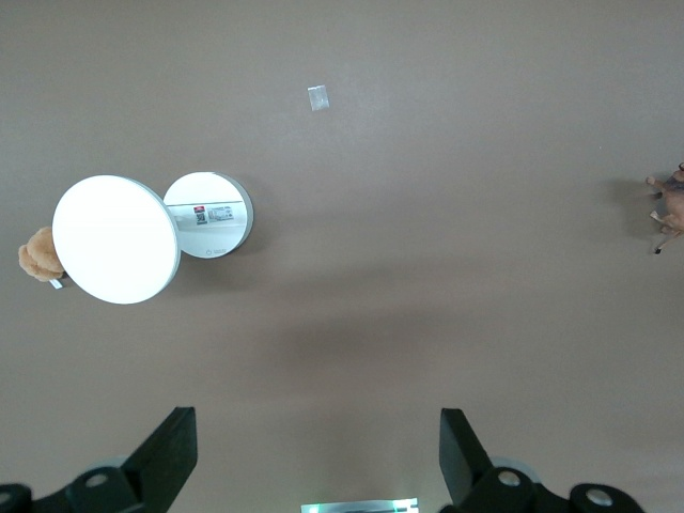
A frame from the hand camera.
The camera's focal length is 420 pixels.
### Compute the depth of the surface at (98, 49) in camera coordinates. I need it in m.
0.550 metres

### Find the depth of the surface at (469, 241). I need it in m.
0.600 metres

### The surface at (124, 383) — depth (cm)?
65.5 centimetres

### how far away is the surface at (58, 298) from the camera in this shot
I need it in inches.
24.6 inches

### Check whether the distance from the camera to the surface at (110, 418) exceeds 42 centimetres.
yes

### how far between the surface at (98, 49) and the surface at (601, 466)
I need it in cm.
98.5 centimetres

